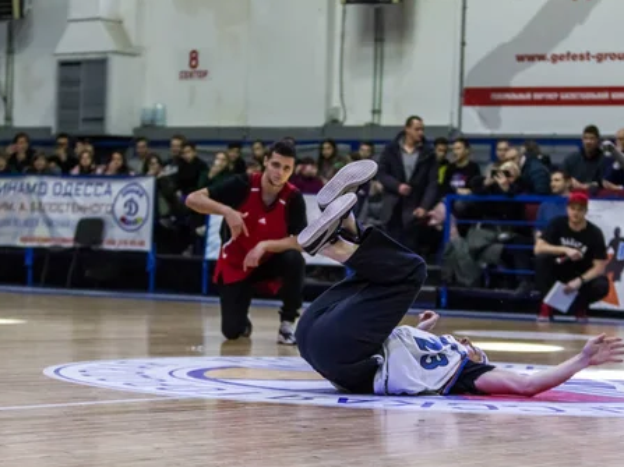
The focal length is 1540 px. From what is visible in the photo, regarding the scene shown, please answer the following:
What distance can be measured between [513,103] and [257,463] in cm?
1514

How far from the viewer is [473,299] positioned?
720 inches

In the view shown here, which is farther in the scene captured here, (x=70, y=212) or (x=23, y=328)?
(x=70, y=212)

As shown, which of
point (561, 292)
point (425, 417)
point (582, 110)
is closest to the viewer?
point (425, 417)

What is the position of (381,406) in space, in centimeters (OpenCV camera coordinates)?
(32, 80, 712)

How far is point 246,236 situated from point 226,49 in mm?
12394

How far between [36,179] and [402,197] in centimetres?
538

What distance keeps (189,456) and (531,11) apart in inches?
596

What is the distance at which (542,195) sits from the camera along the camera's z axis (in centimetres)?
1740

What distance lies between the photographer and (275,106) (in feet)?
74.2

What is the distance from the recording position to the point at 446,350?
760 cm

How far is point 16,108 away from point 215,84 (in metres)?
3.97

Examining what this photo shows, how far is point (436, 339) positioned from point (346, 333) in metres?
0.47

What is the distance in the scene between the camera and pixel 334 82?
2222cm

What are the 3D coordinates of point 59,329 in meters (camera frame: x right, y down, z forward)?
(-2.00, 0.76, 12.19)

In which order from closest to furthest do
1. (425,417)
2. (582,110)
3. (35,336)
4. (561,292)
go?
(425,417) < (35,336) < (561,292) < (582,110)

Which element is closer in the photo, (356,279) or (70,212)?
(356,279)

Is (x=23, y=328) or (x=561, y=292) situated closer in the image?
(x=23, y=328)

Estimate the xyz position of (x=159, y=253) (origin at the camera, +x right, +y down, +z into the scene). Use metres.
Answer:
(-1.97, 0.25, 19.96)

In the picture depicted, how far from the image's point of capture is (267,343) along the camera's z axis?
11.5 m

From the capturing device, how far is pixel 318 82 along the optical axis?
22.2 metres

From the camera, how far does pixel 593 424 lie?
6620 millimetres

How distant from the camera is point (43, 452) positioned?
17.5 ft
